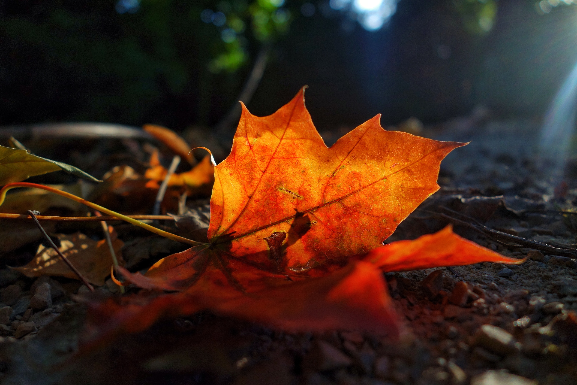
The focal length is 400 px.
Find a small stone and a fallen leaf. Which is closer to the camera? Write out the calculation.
Small stone: pixel (496, 340), depth ~ 9.8 cm
Fallen leaf: pixel (296, 231), depth ~ 13.5 cm
Comparison: 9.8 < 13.5
Closer to the camera: small stone
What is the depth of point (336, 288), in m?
0.092
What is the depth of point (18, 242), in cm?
17.2
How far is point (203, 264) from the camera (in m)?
0.130
